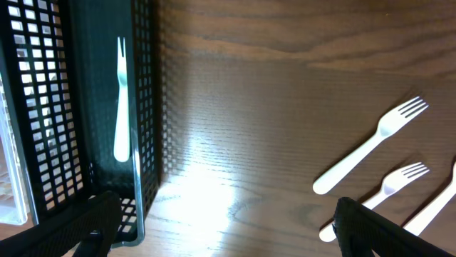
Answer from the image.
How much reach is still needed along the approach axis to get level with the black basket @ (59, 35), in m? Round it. ~0.21 meters.
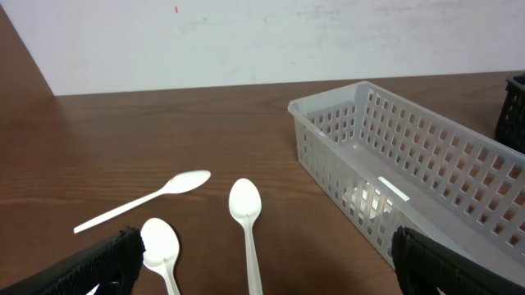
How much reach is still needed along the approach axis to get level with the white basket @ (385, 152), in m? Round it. ~0.25 meters.
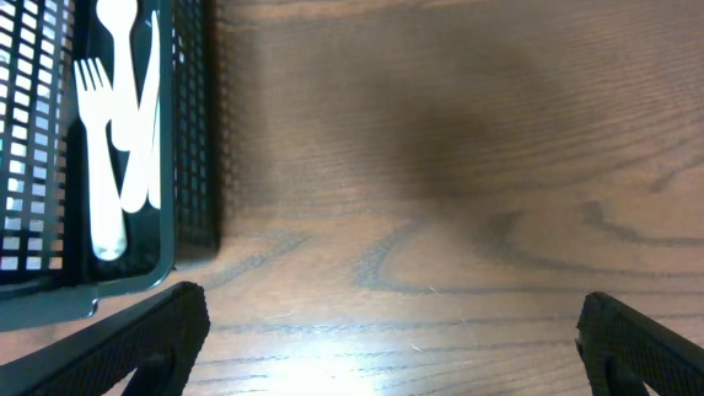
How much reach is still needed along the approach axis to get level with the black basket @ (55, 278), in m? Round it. ~0.14 meters.
